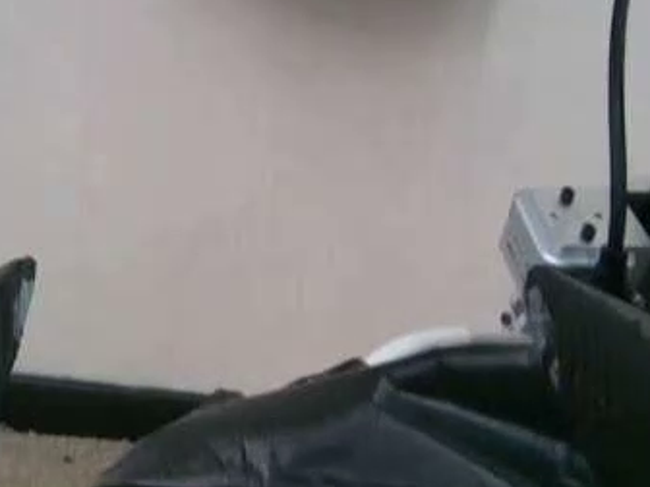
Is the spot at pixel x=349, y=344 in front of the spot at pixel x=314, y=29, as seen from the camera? No.
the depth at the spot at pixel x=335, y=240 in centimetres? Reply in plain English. The spot at pixel x=335, y=240 is at a depth of 63.4 cm.
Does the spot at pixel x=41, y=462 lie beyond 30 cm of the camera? Yes.
